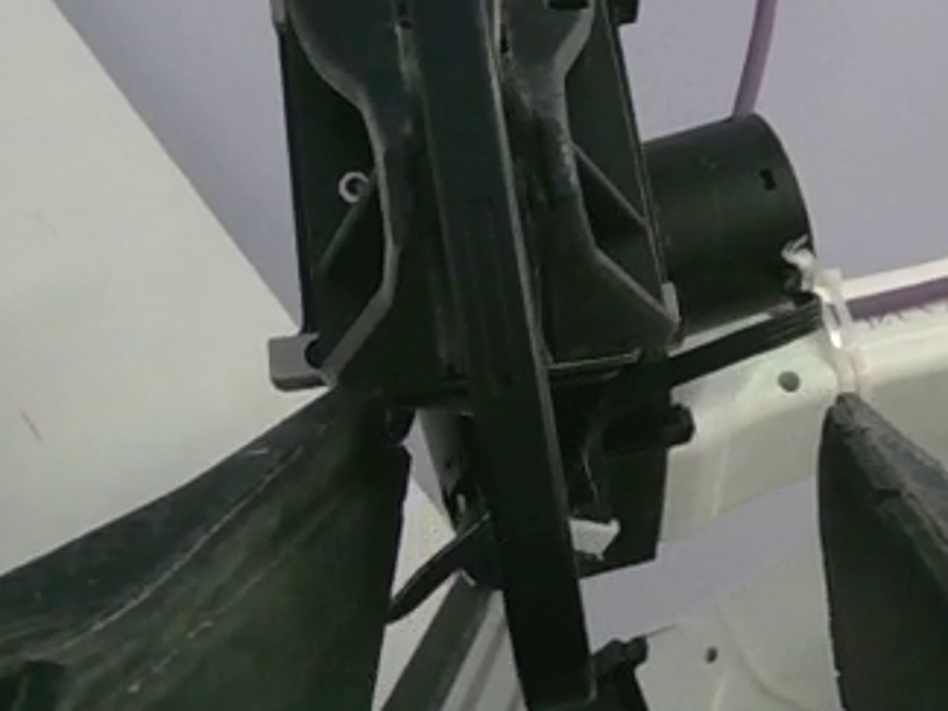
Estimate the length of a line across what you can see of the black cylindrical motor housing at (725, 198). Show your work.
Physical size ~ 5.4 cm
Edge pixels: (707, 124), (754, 314)
Apparent size = sqrt((754 - 707)**2 + (314 - 124)**2) = 196 px
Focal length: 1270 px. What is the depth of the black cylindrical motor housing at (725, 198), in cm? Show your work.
Depth = focal length * physical size / apparent size = 1270 * 5.4 / 196 = 35.0 cm
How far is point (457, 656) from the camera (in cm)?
75.4
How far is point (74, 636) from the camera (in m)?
0.076
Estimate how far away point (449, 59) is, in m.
0.126
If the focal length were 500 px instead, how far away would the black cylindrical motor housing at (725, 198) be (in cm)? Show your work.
Depth = focal length * physical size / apparent size = 500 * 5.4 / 196 = 13.8 cm
